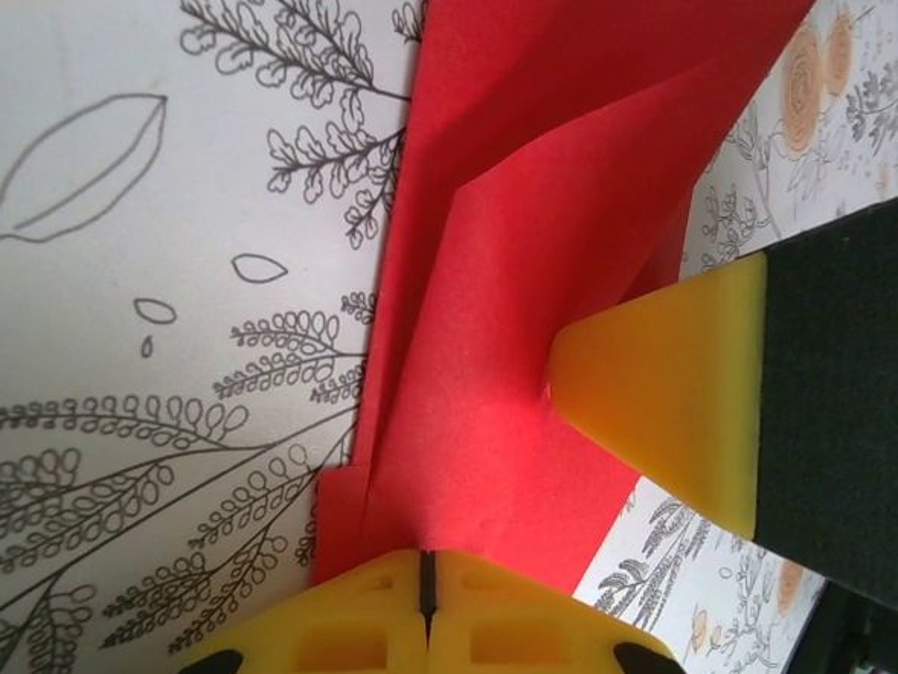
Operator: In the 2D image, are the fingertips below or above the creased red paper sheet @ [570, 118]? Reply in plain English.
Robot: In the 2D image, the fingertips are below the creased red paper sheet @ [570, 118].
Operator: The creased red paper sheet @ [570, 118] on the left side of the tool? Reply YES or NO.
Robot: NO
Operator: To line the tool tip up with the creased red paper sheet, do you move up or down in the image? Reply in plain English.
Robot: Up.
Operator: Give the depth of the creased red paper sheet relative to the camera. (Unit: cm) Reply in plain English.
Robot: 10.0 cm or so.
